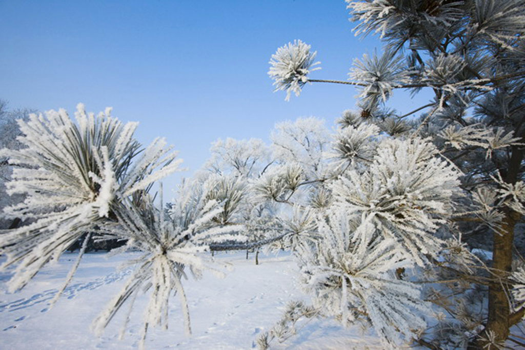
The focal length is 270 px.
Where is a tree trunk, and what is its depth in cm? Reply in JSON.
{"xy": [502, 275], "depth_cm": 173.6}
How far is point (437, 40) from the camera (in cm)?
171.4
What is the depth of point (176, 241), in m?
0.726
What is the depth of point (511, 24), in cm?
131.3
